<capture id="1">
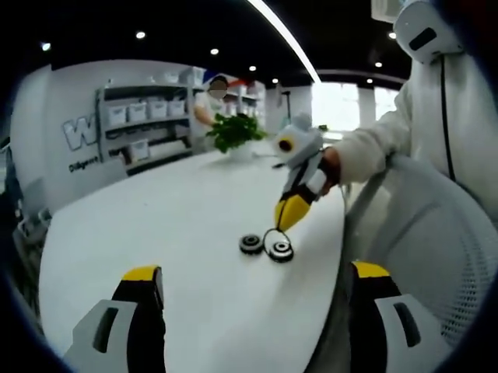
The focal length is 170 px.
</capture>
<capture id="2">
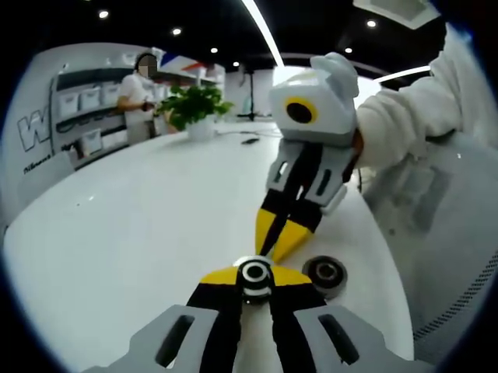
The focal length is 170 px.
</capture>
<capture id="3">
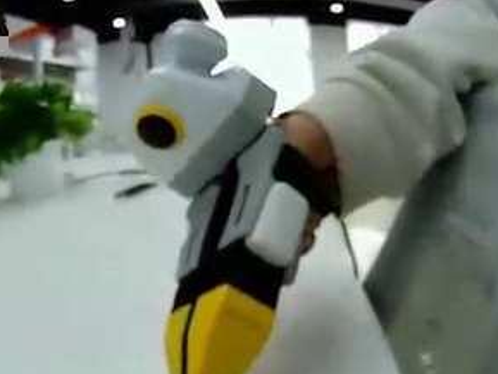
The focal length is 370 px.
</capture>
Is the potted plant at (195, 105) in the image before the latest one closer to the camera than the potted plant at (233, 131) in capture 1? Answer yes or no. yes
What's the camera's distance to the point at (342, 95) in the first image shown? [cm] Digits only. 398.5
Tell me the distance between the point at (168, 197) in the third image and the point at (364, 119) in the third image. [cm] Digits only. 46.4
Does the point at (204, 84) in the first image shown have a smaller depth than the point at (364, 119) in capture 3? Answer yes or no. no
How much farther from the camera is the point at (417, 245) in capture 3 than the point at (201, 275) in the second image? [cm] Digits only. 13.8
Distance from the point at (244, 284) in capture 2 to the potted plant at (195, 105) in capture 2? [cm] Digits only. 74.1
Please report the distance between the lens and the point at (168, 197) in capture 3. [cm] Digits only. 63.6
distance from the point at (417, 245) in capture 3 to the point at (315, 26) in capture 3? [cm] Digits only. 553.4
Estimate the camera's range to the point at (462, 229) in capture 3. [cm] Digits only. 23.5
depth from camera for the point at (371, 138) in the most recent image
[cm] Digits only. 23.1
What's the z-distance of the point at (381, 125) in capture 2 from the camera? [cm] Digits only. 17.2
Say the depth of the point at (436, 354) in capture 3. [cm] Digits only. 20.3
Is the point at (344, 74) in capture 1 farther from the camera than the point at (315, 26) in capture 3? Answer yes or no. no
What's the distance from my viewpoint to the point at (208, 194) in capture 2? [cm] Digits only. 27.5
